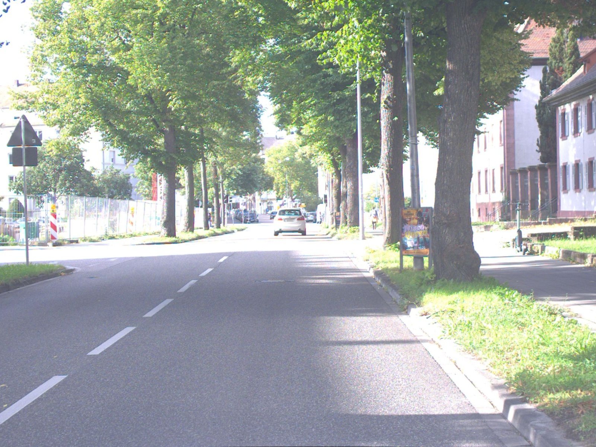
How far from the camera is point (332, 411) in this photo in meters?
9.16

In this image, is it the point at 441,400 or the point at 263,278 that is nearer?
the point at 441,400

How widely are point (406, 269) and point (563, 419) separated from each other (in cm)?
1651

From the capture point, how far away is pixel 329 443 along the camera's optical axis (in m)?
8.09

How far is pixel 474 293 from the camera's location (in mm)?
16851

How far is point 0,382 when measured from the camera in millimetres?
11013

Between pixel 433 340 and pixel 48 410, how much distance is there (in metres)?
5.58

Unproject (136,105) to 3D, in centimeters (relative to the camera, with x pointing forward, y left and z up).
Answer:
(5686, 716, 521)

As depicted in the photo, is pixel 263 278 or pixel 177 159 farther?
pixel 177 159

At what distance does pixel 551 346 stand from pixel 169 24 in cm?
4655

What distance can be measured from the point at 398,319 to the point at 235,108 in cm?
5143

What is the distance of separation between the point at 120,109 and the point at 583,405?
5075 centimetres

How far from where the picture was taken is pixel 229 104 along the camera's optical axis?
222 feet

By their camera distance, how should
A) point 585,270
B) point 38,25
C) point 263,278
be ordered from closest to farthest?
point 585,270
point 263,278
point 38,25

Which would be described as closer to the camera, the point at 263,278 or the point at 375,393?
the point at 375,393

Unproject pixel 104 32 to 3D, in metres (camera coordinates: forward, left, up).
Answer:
(56.34, 8.51, 8.38)

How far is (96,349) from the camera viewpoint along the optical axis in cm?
1321

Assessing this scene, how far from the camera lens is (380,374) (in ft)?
37.1

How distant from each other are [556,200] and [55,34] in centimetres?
3378

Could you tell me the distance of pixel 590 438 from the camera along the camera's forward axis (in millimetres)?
7447

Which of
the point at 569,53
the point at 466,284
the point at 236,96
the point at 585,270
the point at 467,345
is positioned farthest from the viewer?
the point at 569,53

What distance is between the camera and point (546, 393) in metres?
9.09

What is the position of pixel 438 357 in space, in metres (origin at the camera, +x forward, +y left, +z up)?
(12.38, -1.36, -1.29)
